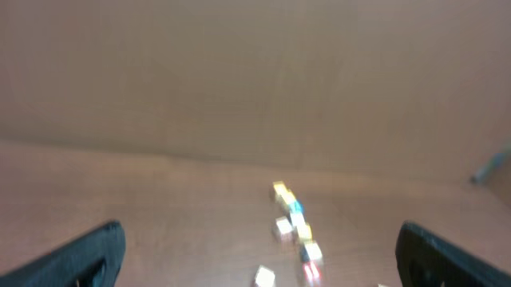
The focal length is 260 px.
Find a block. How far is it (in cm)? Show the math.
Pixel: (283, 227)
Endpoints: (272, 229), (293, 229)
Size in pixels = 293 - 272 = 21 px
Real size ≈ 4.8 cm
Depth = focal length * real size / size in pixels = 260 * 4.8 / 21 = 59.4 cm
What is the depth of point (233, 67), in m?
0.581
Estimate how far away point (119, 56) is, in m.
0.542
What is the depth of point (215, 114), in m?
0.647
